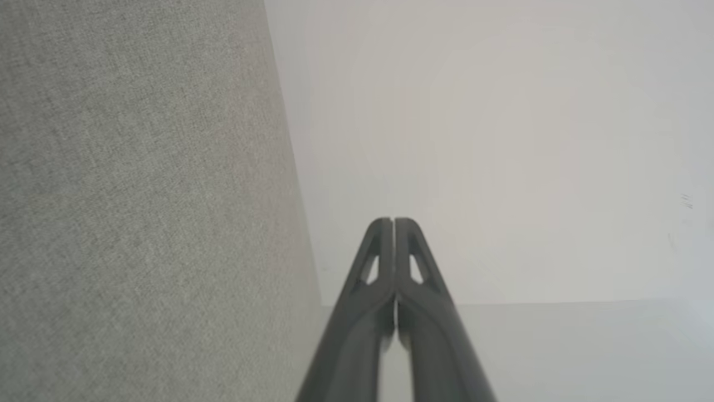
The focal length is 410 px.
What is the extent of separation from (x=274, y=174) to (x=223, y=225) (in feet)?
0.40

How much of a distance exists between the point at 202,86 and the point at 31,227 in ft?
0.47

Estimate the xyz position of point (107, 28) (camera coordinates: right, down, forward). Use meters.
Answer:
(-0.115, -0.080, 0.191)

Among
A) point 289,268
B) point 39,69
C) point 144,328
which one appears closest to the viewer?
point 39,69

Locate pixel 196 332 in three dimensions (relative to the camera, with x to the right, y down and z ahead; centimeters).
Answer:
(-9.7, 7.9, 26.6)

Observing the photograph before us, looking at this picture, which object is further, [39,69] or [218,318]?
[218,318]

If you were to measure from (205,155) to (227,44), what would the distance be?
99 mm

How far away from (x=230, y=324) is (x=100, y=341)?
119 millimetres

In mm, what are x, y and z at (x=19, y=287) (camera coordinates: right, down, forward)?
(-121, 31, 158)

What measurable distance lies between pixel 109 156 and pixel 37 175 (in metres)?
0.04

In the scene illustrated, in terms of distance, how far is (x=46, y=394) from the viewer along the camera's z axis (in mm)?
172

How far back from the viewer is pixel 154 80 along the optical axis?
22.5cm

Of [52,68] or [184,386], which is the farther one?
[184,386]

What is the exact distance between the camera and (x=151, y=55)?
0.22 meters

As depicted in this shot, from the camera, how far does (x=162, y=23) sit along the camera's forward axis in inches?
9.10

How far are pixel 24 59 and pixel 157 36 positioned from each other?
83 millimetres

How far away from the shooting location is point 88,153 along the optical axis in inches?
7.24

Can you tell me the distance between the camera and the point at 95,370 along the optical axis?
193mm

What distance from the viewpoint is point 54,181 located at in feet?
0.56

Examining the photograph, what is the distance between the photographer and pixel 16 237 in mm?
156

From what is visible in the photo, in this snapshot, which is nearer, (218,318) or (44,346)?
(44,346)

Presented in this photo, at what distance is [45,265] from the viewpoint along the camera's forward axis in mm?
168

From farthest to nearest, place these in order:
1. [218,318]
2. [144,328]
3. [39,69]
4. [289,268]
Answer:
[289,268]
[218,318]
[144,328]
[39,69]
